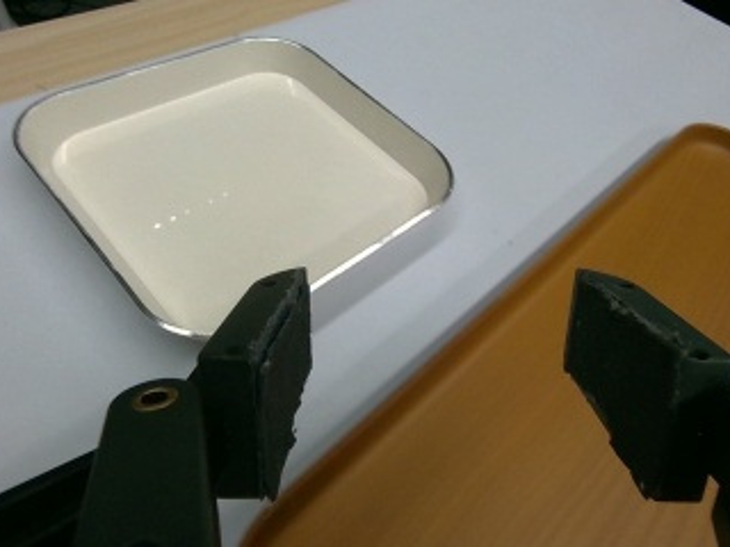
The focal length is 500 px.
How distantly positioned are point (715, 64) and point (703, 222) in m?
0.217

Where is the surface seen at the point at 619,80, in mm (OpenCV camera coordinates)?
(188, -142, 352)

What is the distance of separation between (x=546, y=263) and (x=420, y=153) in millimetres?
84

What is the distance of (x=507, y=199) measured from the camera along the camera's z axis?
0.261m

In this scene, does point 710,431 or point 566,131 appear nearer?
point 710,431

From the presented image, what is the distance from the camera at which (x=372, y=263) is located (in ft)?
0.739

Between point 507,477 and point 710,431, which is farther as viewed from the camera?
point 507,477

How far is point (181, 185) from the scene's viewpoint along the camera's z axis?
0.236 metres

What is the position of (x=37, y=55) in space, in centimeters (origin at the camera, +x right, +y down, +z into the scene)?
(-19.3, -12.9, 30.5)

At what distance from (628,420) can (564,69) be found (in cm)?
33.6

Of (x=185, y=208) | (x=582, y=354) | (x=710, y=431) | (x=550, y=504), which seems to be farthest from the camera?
(x=185, y=208)

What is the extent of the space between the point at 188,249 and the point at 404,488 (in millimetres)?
131

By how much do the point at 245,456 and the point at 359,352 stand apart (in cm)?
12.8

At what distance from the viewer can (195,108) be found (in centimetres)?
26.7

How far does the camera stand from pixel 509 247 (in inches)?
9.52

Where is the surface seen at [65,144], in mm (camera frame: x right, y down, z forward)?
(-140, -60, 240)

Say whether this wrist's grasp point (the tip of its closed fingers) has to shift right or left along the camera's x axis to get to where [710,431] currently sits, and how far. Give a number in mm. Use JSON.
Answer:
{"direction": "right", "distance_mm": 32}

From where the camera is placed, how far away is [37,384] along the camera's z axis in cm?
17.6

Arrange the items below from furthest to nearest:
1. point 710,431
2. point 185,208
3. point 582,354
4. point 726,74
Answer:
point 726,74
point 185,208
point 582,354
point 710,431

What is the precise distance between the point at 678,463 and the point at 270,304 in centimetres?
6.7

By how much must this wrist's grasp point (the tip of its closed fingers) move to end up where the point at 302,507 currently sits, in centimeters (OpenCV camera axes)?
(-3.7, 6.6, 4.4)

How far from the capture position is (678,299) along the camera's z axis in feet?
0.753

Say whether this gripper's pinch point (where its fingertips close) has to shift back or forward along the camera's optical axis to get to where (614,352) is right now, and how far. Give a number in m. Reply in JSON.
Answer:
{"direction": "back", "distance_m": 0.031}

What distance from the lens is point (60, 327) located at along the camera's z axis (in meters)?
0.189

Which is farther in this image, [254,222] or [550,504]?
[254,222]

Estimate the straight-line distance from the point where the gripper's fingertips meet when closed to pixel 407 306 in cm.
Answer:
10.2

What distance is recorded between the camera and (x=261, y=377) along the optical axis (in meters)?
0.070
